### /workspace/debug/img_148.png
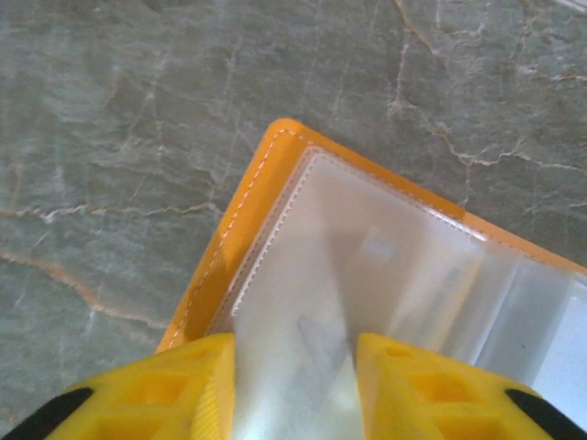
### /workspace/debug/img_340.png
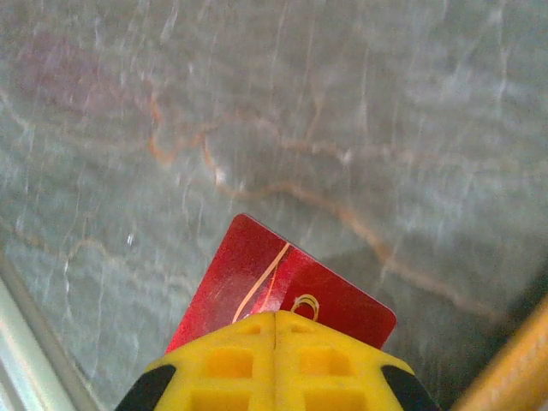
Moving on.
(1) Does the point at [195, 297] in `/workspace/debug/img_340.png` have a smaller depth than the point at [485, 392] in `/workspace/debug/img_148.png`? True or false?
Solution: false
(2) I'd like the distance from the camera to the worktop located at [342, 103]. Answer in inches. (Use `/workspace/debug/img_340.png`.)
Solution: 3.6
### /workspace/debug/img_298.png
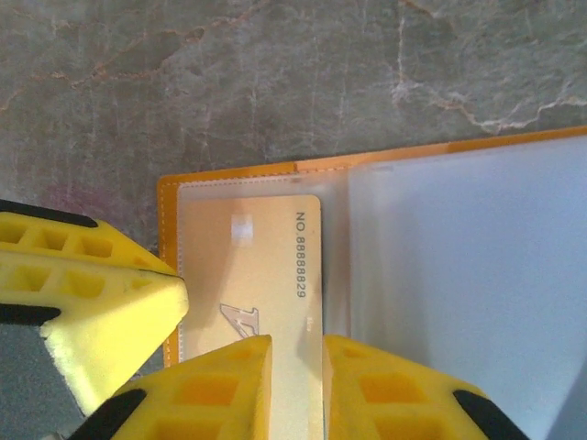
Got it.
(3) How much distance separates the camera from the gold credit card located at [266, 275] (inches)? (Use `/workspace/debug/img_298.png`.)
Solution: 4.4
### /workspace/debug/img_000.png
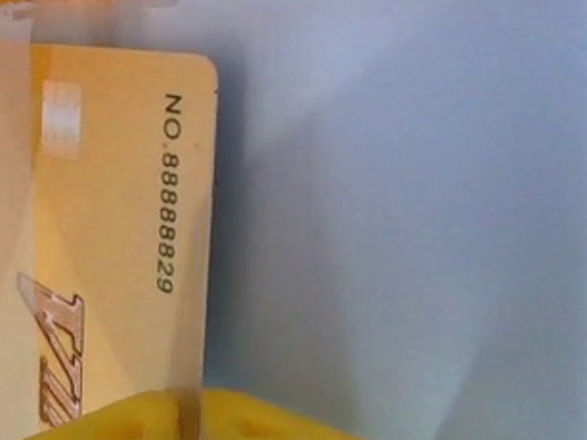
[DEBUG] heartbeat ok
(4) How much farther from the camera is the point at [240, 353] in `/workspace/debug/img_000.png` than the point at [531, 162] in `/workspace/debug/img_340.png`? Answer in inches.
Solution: 1.0
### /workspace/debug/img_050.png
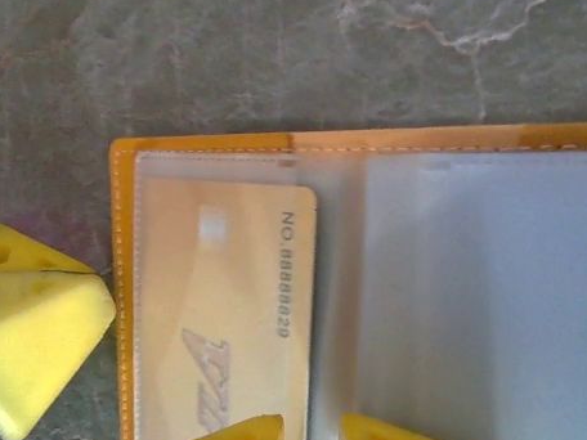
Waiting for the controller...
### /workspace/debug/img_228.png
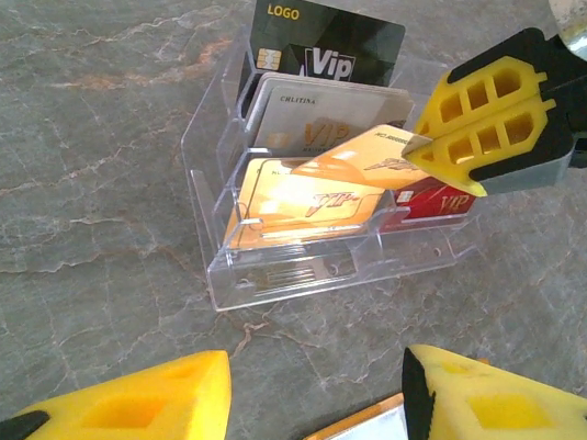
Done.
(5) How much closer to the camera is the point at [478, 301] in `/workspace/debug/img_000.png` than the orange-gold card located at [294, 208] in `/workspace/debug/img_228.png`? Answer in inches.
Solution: 5.4
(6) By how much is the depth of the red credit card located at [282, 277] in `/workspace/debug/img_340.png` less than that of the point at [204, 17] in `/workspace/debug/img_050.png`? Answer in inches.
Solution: 1.2
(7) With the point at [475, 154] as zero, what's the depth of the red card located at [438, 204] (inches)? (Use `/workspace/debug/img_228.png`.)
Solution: 4.4
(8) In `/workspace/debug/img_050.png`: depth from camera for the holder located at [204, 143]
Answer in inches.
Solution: 4.7
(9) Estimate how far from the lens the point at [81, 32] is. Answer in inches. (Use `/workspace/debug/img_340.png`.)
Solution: 5.4
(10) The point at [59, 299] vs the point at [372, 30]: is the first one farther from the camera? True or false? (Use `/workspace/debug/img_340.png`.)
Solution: true
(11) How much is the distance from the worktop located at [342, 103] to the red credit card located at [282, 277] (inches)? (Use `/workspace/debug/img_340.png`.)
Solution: 2.0
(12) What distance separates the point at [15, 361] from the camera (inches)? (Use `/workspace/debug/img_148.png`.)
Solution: 4.1
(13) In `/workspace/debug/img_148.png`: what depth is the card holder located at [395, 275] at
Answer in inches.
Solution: 3.8
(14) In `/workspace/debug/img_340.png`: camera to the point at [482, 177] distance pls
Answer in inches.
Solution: 3.1
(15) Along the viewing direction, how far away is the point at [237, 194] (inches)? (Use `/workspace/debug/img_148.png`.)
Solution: 4.1
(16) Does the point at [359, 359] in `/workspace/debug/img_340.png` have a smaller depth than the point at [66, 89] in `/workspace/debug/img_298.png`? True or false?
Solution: true
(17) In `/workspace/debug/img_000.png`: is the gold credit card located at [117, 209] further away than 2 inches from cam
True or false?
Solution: true
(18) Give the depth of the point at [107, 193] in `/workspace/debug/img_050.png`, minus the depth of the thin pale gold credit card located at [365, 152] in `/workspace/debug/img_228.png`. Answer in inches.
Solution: -1.8
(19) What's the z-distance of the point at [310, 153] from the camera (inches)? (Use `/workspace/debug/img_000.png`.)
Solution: 3.5
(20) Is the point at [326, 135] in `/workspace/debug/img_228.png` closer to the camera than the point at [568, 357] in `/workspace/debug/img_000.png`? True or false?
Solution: false
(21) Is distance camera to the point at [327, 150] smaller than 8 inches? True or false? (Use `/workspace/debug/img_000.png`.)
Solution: true
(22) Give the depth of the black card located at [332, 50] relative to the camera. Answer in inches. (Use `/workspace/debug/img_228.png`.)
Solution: 7.9
